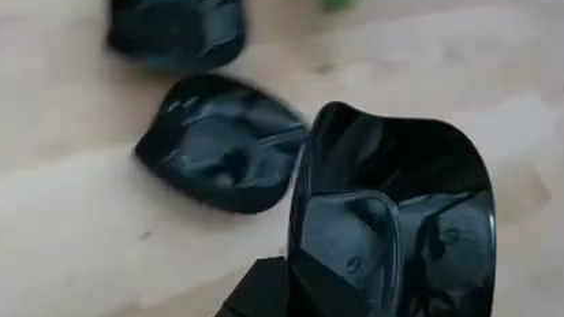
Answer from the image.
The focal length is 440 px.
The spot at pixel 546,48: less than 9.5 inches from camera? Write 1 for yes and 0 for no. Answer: 0
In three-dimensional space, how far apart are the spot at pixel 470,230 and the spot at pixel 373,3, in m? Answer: 0.282
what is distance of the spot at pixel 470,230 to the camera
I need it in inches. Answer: 5.5
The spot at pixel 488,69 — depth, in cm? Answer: 42.1
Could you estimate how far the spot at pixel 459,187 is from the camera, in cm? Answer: 14.2
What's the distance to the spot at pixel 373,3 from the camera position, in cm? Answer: 37.9
